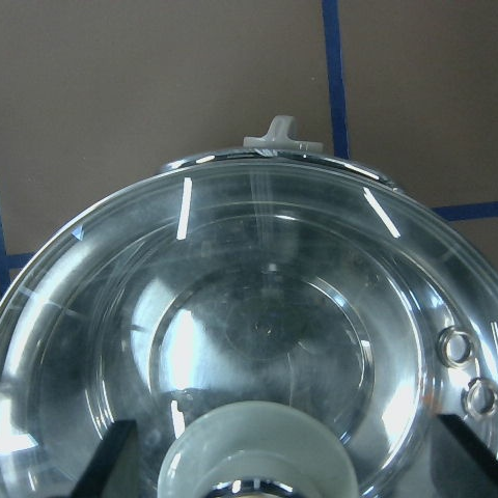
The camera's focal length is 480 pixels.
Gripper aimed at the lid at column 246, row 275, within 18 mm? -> No
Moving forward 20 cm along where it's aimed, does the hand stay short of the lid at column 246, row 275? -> No
